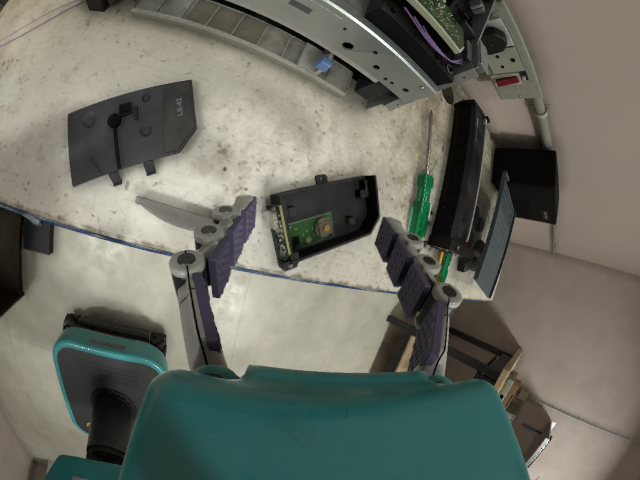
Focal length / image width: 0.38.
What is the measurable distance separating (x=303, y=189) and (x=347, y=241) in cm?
6.5

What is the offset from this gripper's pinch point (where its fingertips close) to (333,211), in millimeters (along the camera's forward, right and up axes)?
(90, 14, 22)

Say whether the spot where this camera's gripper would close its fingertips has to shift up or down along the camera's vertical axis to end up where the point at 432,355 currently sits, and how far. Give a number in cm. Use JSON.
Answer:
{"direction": "down", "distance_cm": 4.4}

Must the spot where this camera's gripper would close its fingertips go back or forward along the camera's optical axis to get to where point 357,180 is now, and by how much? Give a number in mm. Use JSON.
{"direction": "forward", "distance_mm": 99}

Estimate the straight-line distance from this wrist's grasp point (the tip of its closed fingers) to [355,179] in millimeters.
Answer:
113

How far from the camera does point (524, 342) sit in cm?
115.4

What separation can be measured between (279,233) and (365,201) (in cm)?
11.0

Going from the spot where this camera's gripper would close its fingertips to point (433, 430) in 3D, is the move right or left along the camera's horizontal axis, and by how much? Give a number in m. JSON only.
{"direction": "right", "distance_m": 0.022}

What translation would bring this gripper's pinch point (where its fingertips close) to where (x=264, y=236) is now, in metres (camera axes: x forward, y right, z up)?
(0.060, -0.048, -0.003)

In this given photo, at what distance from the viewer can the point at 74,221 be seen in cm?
11.7

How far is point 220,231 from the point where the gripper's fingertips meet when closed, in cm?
6.4

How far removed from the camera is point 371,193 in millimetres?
247

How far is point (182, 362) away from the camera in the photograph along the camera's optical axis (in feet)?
2.879

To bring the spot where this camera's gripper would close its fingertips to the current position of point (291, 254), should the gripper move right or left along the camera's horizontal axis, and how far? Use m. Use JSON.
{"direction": "left", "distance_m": 0.023}

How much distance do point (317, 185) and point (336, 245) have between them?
5.9 cm

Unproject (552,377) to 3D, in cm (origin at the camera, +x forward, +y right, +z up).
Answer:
(88.3, 156.8, -92.7)

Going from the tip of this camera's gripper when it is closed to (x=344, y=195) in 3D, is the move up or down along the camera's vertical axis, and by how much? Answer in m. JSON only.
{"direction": "up", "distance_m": 0.039}

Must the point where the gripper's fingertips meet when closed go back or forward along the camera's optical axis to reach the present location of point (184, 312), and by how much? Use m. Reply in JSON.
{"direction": "back", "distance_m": 0.079}

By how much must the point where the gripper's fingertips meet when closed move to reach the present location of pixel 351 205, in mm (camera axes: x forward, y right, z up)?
(101, 34, 30)

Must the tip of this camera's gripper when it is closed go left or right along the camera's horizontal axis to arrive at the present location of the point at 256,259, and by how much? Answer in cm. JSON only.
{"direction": "left", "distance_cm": 5.6}
